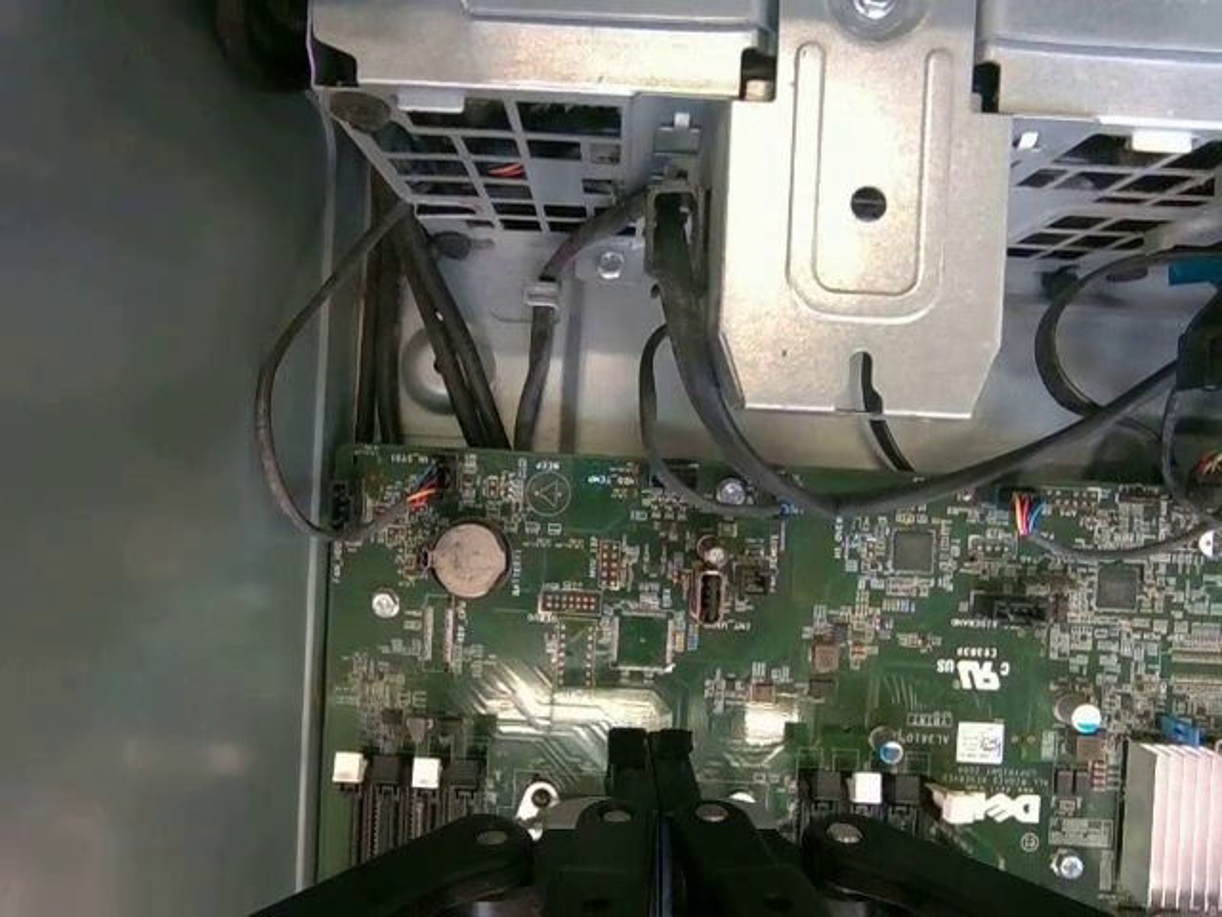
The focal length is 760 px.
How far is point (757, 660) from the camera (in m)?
0.211
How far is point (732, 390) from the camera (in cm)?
13.3
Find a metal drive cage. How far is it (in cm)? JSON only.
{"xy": [860, 232], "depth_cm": 12.8}
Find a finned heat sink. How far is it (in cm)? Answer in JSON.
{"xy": [1169, 814], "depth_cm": 20.1}
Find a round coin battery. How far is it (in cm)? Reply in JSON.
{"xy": [466, 556], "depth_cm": 20.5}
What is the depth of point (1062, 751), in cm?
21.1
